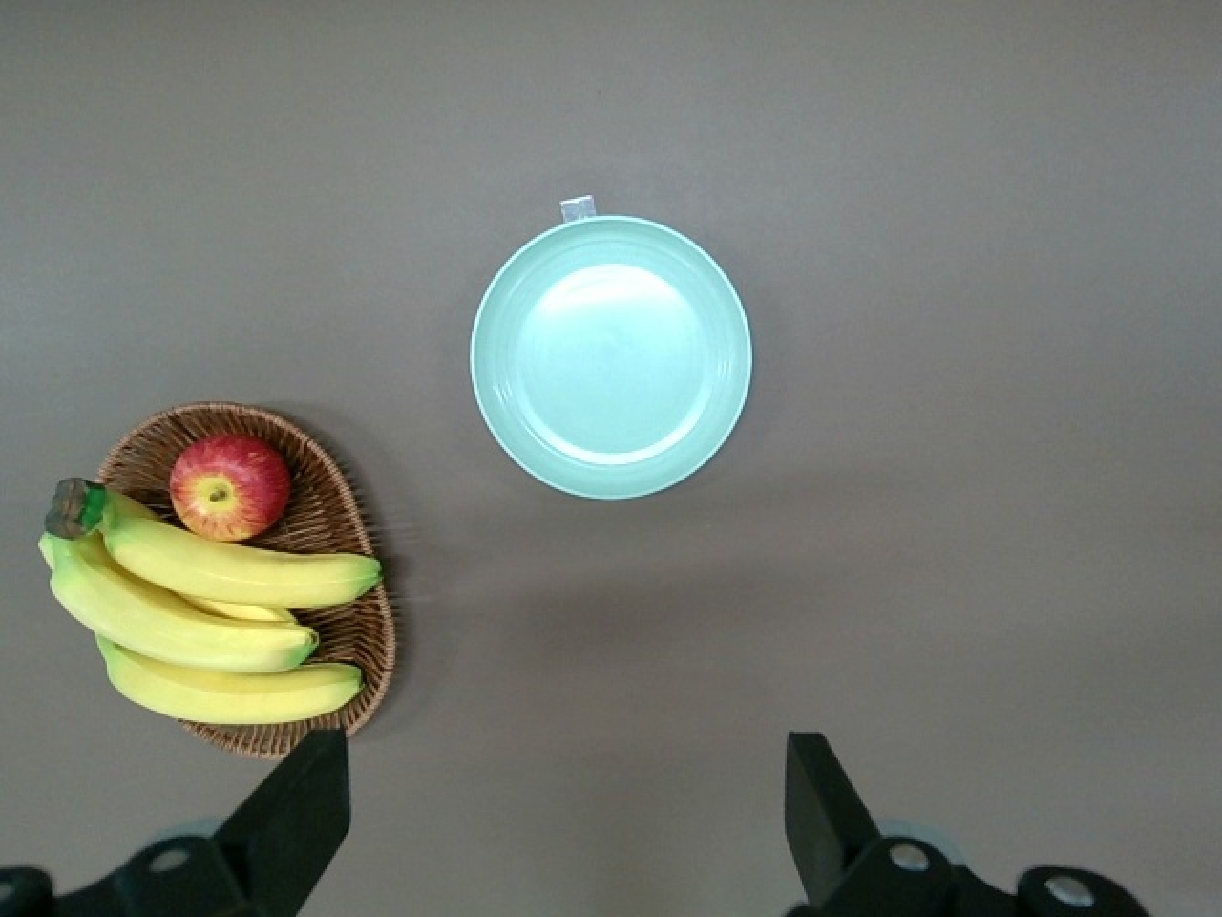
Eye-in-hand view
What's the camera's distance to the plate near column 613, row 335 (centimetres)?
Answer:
~53.5 centimetres
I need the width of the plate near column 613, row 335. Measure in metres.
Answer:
~0.198 metres
